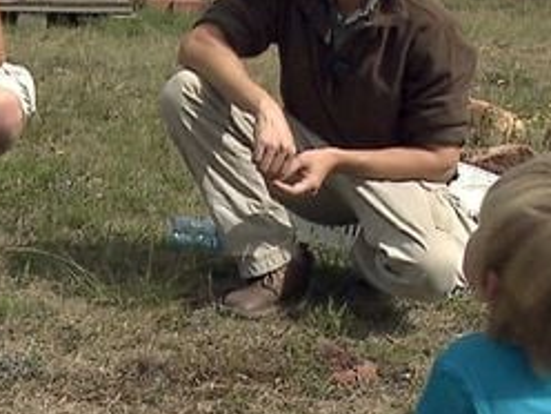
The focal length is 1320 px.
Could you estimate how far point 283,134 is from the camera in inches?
174

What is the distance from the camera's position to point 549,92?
1121 cm

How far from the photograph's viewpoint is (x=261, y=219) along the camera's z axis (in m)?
4.84

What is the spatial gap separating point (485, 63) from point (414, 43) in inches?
364

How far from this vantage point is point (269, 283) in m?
4.78

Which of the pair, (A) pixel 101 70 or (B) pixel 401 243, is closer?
(B) pixel 401 243

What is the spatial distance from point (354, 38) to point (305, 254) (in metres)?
0.83

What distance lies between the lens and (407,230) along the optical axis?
4653 mm

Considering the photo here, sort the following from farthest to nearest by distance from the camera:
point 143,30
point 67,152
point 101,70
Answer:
1. point 143,30
2. point 101,70
3. point 67,152

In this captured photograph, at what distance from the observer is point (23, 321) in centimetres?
441

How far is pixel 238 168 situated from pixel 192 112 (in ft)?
0.89

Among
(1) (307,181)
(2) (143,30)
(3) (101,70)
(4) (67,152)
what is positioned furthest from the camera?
(2) (143,30)

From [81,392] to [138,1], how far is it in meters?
15.7

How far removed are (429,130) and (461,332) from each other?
71cm

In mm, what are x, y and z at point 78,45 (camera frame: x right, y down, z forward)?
(-2016, -1660, 13504)

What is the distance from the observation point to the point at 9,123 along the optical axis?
18.0 feet

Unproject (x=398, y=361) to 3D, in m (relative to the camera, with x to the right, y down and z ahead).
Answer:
(0.39, 0.49, 4.34)

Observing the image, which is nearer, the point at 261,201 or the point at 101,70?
the point at 261,201

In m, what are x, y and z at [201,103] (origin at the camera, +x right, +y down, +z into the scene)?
(-0.28, -0.39, 4.96)

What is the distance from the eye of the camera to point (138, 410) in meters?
3.80

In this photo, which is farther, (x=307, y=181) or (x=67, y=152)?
(x=67, y=152)

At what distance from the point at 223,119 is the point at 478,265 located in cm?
254

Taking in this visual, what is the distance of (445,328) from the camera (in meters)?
4.73
